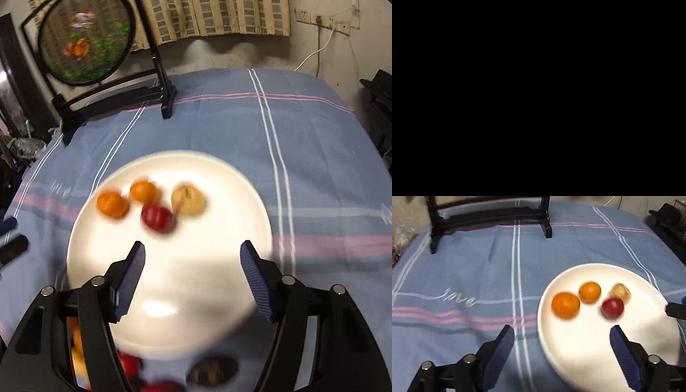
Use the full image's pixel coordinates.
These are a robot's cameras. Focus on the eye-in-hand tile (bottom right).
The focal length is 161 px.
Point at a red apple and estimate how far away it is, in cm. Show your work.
Location: (612, 308)
Edges: (602, 314), (623, 303)
Size in pixels = √((623 − 602)² + (314 − 303)²) = 24 px
Real size ≈ 3.9 cm
Distance from the camera = focal length × real size ÷ size in pixels = 161 × 3.9 ÷ 24 = 26.2 cm
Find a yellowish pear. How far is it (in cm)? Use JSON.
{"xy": [620, 291], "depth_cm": 27.3}
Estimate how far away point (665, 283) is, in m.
0.35
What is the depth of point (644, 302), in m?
0.30
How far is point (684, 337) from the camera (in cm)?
25.3
